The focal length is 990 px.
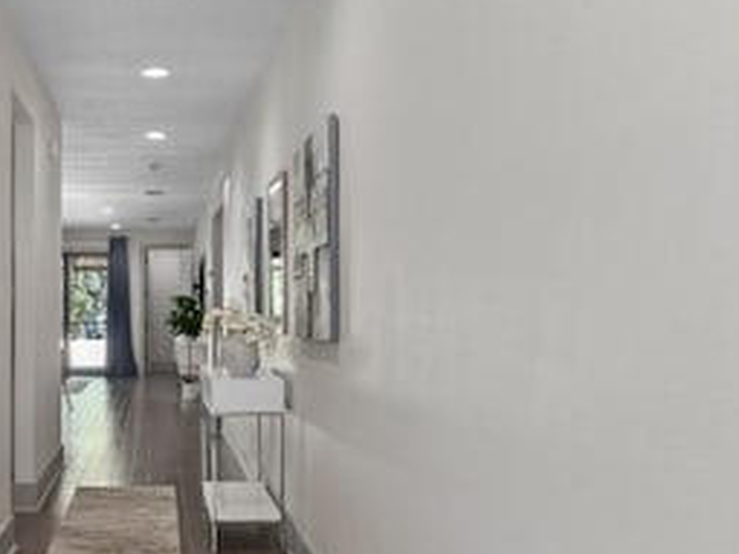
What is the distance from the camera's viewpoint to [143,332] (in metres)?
16.6

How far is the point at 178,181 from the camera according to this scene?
422 inches

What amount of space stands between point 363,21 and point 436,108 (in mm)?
959

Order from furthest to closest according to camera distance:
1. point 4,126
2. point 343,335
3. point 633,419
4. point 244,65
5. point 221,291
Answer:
point 221,291 > point 244,65 > point 4,126 > point 343,335 > point 633,419

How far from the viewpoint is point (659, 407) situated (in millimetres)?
1462

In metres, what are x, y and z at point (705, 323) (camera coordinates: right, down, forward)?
(0.40, 0.06, 1.35)

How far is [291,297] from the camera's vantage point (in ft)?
16.0

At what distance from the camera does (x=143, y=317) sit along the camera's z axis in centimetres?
1666

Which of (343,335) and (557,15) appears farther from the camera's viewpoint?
(343,335)

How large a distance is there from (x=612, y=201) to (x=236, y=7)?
348 cm

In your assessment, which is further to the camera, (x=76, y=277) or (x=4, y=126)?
(x=76, y=277)

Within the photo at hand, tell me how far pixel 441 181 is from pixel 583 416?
3.15ft

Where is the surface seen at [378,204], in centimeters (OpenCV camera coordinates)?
(1, -23, 321)

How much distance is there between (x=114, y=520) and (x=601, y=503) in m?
4.38

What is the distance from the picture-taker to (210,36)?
5205 mm

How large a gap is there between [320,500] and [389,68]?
1.95 meters

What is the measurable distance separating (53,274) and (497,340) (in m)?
5.08

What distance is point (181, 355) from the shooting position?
47.5 feet

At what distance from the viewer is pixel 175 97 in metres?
6.66

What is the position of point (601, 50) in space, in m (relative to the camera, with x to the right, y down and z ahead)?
(0.34, -0.35, 1.65)

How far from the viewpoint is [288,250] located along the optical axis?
4.95m

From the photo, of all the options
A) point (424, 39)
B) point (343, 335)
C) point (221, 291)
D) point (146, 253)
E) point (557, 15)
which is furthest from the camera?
point (146, 253)

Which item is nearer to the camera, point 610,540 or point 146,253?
point 610,540
